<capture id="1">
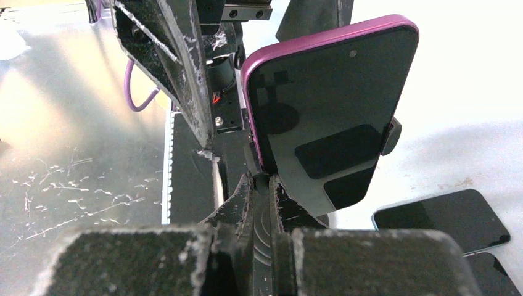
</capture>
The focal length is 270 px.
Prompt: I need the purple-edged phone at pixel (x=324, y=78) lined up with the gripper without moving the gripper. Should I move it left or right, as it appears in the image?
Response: Left

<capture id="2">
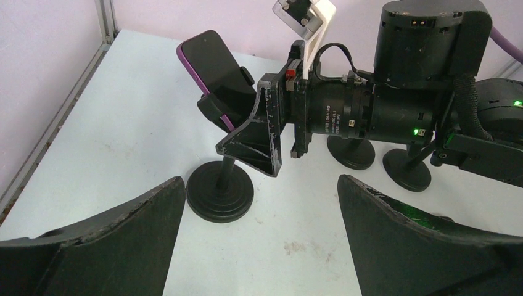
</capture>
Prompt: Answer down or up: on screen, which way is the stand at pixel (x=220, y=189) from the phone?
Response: Down

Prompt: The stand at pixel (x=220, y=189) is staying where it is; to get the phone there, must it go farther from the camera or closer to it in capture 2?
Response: Farther

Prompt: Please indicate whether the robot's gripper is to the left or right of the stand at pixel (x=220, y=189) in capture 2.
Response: Right

